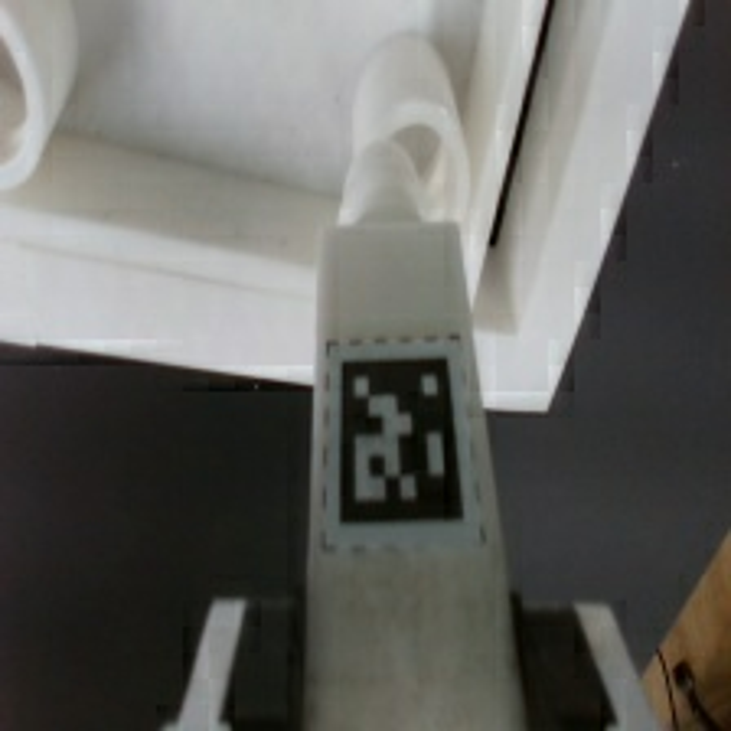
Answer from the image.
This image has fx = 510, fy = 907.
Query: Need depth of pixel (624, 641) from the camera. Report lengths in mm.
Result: Roughly 309 millimetres
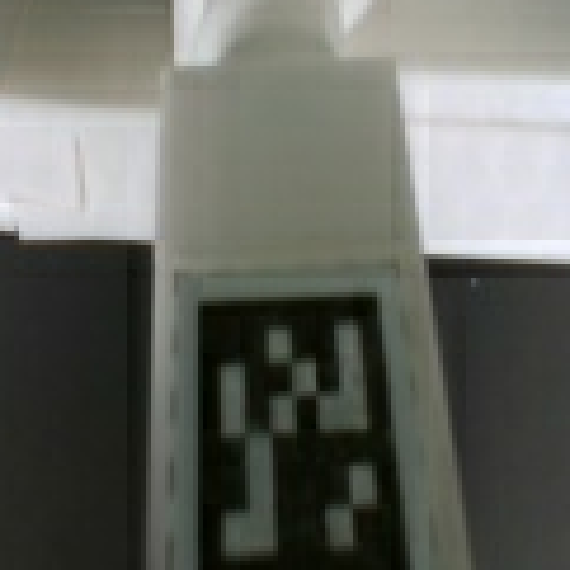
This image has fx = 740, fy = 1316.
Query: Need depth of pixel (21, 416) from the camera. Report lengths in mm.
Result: Roughly 231 millimetres
